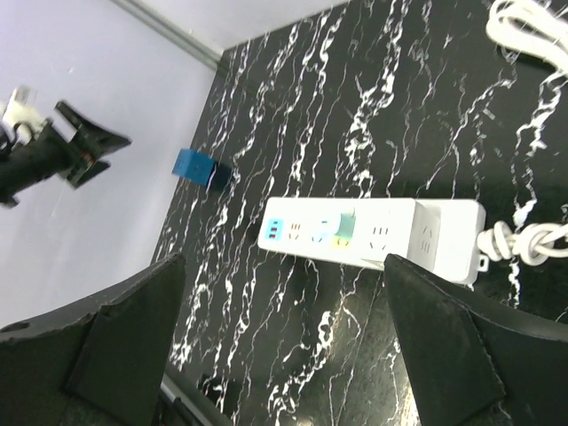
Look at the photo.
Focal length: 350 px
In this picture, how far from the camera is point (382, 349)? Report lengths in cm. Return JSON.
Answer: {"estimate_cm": 37.9}
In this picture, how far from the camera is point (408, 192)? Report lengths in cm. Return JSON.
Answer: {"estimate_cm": 41.1}
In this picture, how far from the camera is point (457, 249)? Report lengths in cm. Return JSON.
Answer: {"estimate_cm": 32.6}
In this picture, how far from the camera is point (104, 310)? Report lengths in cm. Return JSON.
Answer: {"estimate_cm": 8.7}
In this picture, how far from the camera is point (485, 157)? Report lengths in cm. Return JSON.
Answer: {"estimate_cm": 36.1}
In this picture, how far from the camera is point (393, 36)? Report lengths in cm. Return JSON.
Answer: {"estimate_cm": 49.6}
